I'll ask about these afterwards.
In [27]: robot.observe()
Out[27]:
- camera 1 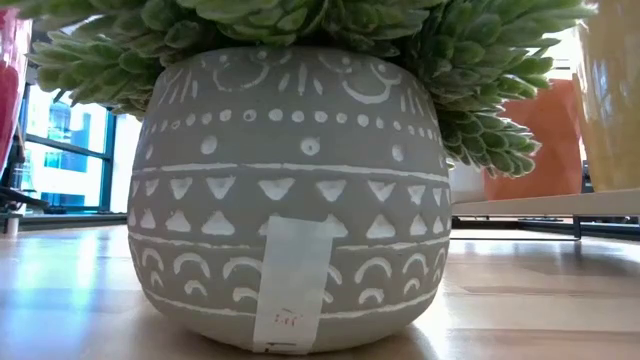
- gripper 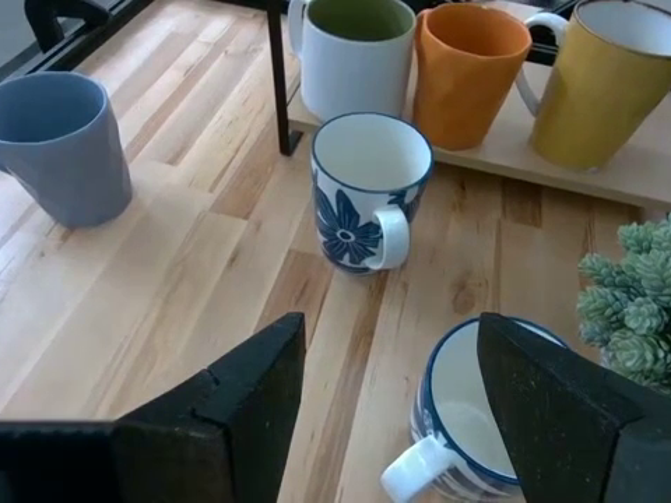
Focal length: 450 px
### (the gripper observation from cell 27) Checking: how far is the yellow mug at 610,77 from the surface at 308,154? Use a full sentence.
The distance separating the yellow mug at 610,77 and the surface at 308,154 is roughly 275 mm.

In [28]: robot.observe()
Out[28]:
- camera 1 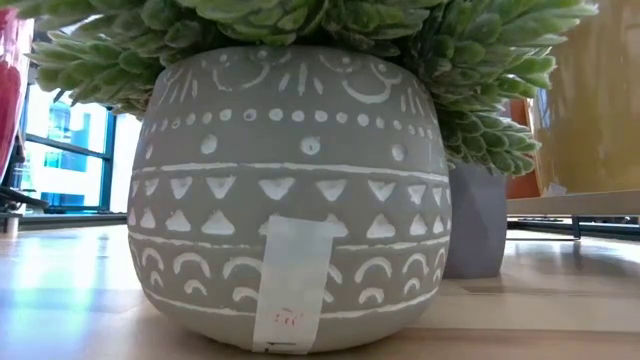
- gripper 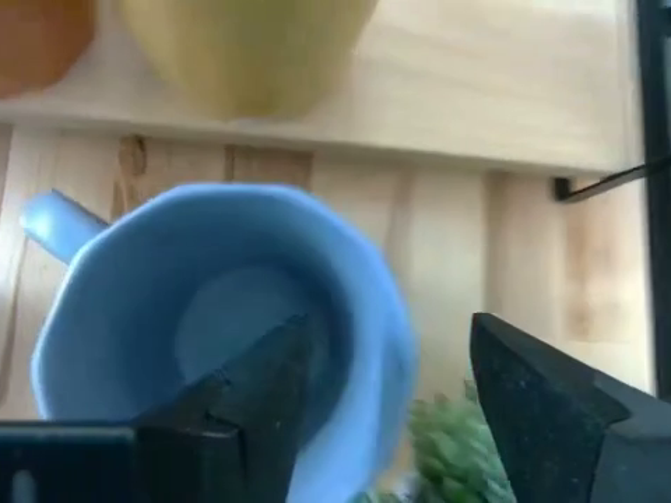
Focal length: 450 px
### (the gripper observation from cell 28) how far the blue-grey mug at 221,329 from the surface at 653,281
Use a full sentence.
The blue-grey mug at 221,329 and the surface at 653,281 are 221 mm apart.

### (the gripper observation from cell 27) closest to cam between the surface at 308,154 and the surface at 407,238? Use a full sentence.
Measured from the camera, the closer of the surface at 308,154 and the surface at 407,238 is the surface at 407,238.

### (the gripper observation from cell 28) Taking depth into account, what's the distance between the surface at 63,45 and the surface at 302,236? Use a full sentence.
The 3D distance between the surface at 63,45 and the surface at 302,236 comes to 103 mm.

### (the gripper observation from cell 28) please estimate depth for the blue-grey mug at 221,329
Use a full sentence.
Seen from the camera, the blue-grey mug at 221,329 lies at a depth of 195 mm.

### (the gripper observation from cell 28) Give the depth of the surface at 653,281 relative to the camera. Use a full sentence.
The estimated depth of the surface at 653,281 from the camera is 230 mm.

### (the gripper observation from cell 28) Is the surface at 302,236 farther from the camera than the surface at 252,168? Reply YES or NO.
NO.

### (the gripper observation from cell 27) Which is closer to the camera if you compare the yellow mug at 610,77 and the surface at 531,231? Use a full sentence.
Of the yellow mug at 610,77 and the surface at 531,231, nearest the camera position is the yellow mug at 610,77.

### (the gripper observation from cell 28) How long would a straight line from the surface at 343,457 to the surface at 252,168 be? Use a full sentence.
The distance separating the surface at 343,457 and the surface at 252,168 is roughly 139 mm.

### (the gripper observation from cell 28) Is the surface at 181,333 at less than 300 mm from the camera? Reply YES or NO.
YES.

